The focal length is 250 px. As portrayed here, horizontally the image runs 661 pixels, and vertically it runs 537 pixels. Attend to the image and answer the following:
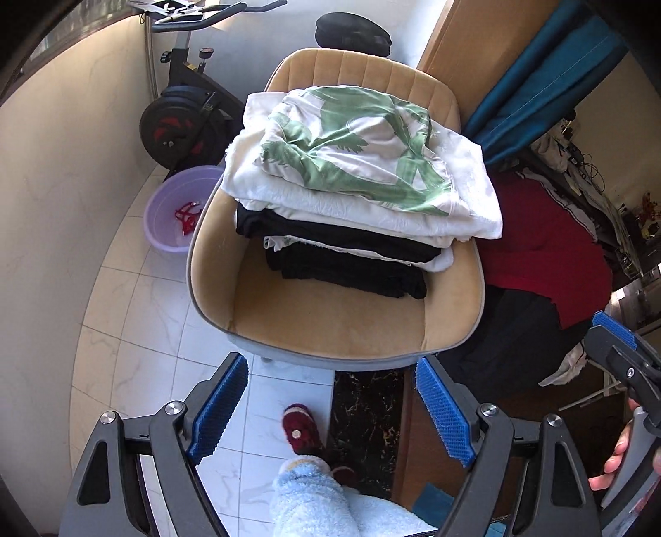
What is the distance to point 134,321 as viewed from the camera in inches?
34.77

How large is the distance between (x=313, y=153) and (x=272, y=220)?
126mm

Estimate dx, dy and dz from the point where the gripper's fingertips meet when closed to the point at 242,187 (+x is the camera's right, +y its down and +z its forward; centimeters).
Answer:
(-12.9, -17.9, 20.7)

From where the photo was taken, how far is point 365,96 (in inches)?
14.76

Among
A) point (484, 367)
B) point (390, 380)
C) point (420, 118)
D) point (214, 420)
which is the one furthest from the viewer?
point (390, 380)

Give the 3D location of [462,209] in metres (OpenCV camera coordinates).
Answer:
(0.222, -0.129, 0.373)

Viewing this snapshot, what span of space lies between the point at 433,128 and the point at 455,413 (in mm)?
544

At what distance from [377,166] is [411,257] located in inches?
7.62

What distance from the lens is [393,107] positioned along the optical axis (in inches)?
14.89

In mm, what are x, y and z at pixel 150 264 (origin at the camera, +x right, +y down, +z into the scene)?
(-863, -104, 995)

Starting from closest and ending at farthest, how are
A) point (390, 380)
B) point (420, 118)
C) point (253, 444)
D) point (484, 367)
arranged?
1. point (420, 118)
2. point (484, 367)
3. point (253, 444)
4. point (390, 380)

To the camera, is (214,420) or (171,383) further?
(171,383)

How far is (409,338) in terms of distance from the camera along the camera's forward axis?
576mm

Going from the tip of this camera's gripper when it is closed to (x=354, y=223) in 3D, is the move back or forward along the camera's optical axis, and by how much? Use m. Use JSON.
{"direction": "forward", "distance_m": 0.269}

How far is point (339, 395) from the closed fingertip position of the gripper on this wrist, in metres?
0.897

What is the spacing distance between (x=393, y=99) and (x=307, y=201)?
28.7 centimetres

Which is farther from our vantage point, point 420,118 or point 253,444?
point 253,444

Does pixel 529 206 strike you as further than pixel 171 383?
No

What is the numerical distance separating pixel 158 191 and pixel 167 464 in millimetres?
1304

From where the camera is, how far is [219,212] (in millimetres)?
411

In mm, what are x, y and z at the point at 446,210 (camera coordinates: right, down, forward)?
(190, -123, 372)

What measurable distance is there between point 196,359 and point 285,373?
37.2 cm

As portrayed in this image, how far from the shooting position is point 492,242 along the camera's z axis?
1.734ft

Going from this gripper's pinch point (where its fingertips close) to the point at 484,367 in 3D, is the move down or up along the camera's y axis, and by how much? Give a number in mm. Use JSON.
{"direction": "down", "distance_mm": 150}

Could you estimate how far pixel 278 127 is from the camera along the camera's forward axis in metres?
0.333

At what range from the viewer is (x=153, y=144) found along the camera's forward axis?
0.912m

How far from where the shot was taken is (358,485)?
2.606ft
